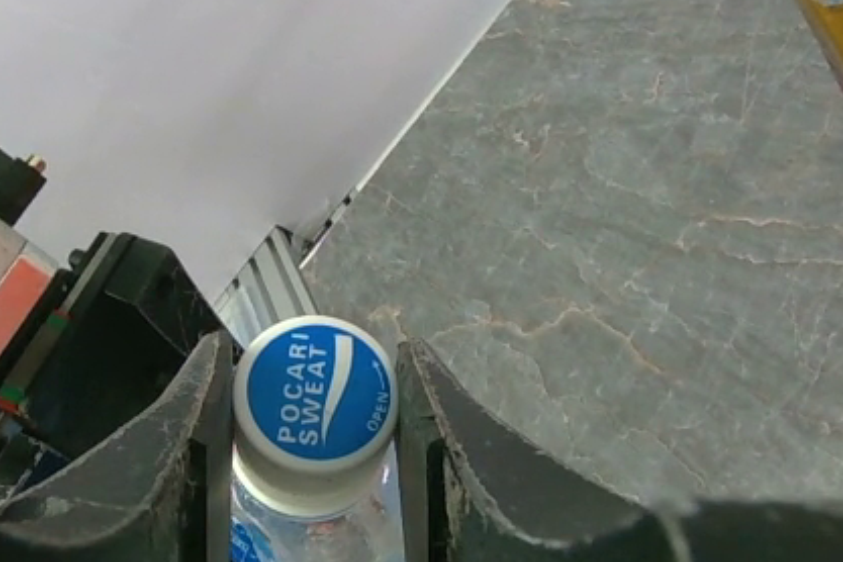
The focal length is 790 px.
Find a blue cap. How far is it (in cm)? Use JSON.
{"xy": [314, 379], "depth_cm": 13.5}
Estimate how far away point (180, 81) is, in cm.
70.4
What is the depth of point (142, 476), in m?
0.09
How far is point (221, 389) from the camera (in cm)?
12.1
